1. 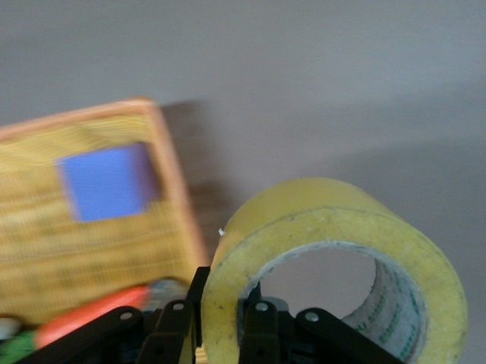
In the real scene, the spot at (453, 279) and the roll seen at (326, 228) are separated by 2 in, point to point.
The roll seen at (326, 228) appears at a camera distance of 4 in.
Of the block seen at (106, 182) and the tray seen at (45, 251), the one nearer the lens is the block.
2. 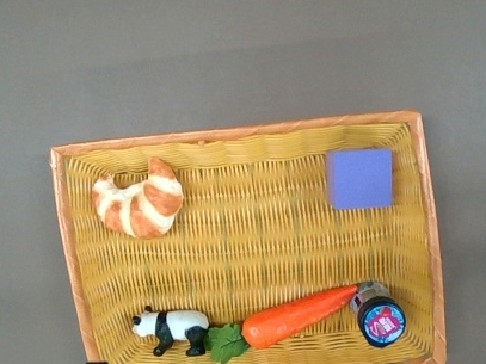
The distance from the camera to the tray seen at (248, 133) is 19 in.
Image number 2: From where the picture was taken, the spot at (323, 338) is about 21 in away.
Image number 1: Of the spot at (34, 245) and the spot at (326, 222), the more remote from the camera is the spot at (34, 245).
